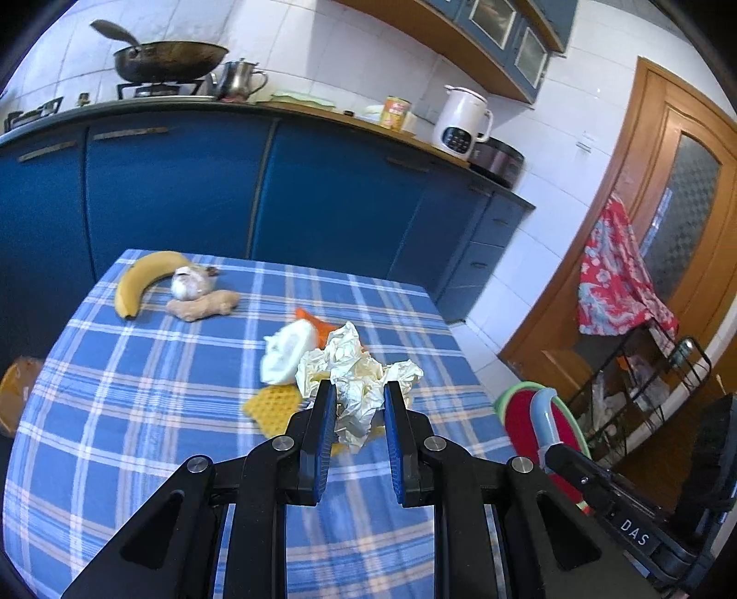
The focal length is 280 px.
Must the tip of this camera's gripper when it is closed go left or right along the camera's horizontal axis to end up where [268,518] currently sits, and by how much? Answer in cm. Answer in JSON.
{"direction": "left", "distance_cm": 2.0}

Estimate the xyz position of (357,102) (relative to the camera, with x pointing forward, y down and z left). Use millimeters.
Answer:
(923, -868, 19)

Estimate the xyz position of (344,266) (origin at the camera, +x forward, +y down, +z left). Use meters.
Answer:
(0.809, -0.139, 0.052)

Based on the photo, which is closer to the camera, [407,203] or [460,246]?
[407,203]

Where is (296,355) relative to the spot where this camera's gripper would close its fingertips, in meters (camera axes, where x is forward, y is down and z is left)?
(0.110, 0.001, 0.056)

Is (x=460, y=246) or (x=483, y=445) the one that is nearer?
(x=483, y=445)

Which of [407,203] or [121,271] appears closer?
[121,271]

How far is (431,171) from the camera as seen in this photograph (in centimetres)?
73.1

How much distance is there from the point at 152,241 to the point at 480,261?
4.167 ft

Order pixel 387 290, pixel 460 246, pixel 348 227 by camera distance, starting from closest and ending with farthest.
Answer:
pixel 387 290, pixel 348 227, pixel 460 246

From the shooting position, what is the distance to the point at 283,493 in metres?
0.062

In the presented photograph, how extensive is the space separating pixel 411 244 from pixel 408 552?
0.852m

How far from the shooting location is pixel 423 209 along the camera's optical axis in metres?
0.821

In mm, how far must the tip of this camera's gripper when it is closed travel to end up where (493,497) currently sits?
80

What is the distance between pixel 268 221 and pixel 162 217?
24.0cm

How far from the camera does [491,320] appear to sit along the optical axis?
1456 millimetres

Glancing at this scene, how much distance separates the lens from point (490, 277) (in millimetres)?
1418

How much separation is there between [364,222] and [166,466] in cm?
70.1

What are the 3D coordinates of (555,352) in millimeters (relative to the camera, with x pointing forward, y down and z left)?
(1169, 188, -962)

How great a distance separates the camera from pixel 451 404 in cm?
32.0

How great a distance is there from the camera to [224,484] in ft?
0.200

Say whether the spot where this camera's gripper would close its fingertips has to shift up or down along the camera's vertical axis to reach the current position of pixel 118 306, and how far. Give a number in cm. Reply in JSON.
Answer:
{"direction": "up", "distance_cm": 4.5}

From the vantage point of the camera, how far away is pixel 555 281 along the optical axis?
112.3cm

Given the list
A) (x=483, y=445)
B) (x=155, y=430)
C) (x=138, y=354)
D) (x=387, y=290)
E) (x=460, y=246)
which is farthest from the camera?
(x=460, y=246)

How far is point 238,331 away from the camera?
0.305 meters

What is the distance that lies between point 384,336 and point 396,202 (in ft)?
1.662

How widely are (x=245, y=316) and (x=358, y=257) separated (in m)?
0.530
